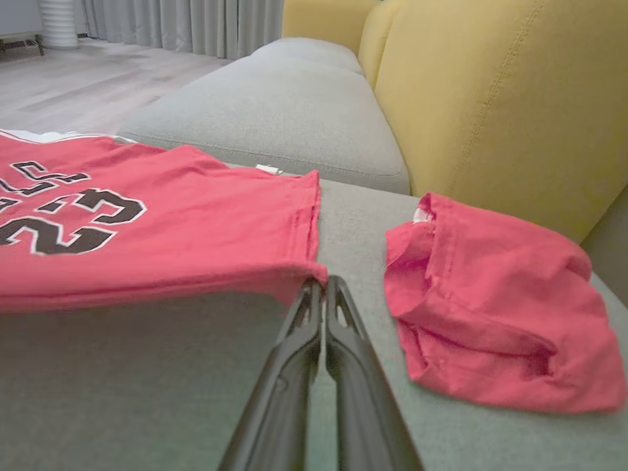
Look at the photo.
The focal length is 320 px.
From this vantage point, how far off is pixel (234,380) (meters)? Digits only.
0.168
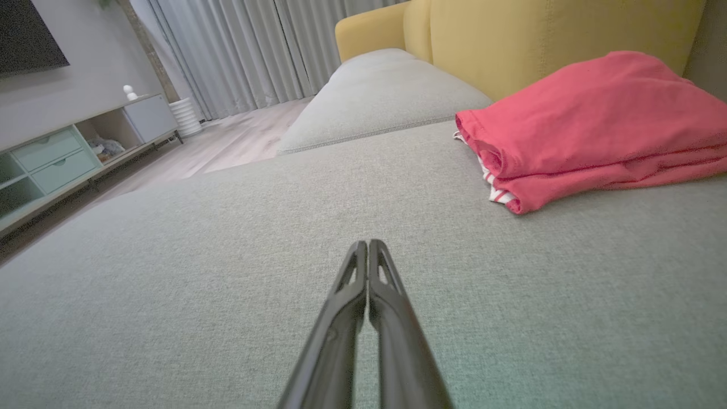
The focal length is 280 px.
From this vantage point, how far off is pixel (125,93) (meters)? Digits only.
2.555
